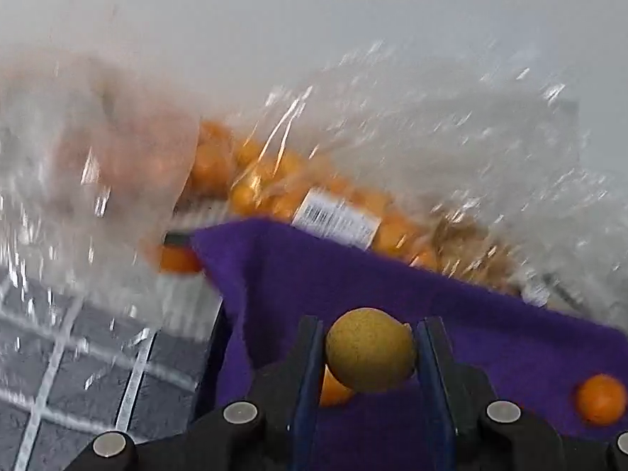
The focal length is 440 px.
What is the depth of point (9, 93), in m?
0.189
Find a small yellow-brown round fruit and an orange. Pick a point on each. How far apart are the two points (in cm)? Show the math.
Small yellow-brown round fruit: at (370, 348), depth ≈ 10.9 cm
Orange: at (602, 396), depth ≈ 26.4 cm
Difference across the image ≈ 19.3 cm
Depth difference = 26.4 - 10.9 = 15.5 cm
Straight-line distance = sqrt(difference across the image^2 + depth difference^2) = sqrt(19.3^2 + 15.5^2) = 24.8 cm
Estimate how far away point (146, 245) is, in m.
0.226
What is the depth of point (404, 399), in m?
0.235
